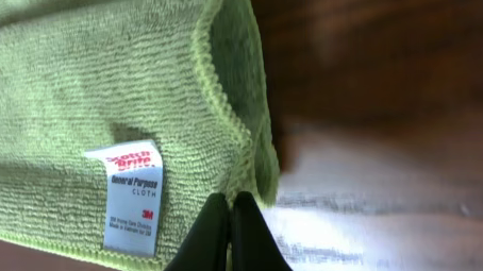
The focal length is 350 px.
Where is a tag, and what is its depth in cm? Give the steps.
Position in the image: (130, 195)
Edges: (120, 144), (144, 256)
Size in pixels = sqrt((144 - 120)^2 + (256 - 144)^2) = 115 px
Real size: about 4.6 cm
Distance = focal length * real size / size in pixels = 350 * 4.6 / 115 = 14.0 cm
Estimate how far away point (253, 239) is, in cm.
6.8
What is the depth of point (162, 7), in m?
0.12
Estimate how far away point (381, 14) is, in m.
0.10
